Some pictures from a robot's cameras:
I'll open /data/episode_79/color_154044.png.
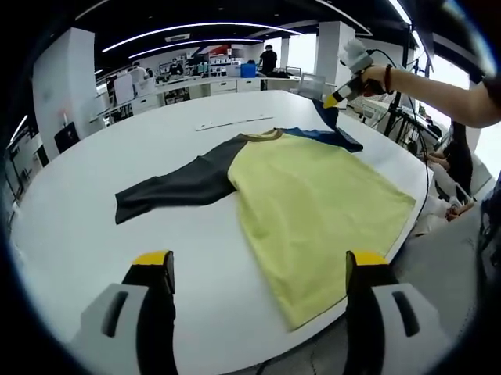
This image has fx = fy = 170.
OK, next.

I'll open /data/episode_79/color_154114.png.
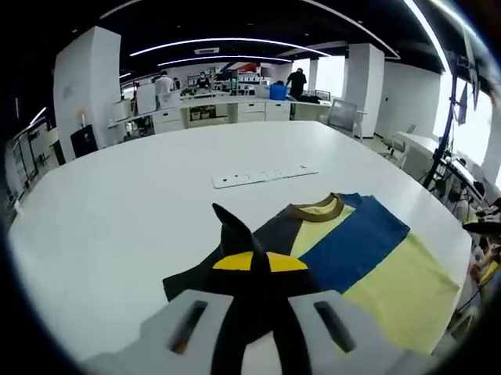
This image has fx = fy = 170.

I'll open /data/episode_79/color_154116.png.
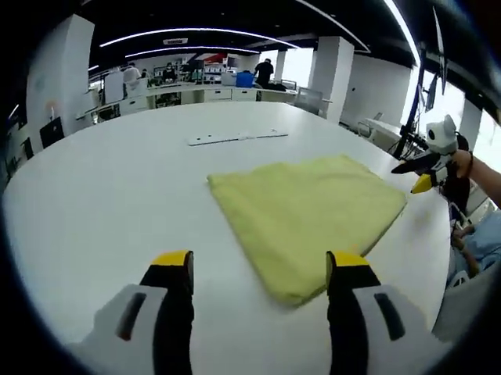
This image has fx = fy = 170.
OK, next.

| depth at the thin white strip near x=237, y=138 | 409 millimetres. |
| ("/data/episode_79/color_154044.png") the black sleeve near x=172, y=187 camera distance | 273 millimetres. |
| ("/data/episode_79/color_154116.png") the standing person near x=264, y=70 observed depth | 3993 millimetres. |
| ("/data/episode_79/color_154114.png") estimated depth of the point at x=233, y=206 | 338 millimetres. |
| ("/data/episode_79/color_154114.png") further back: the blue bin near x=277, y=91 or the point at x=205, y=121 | The point at x=205, y=121. |
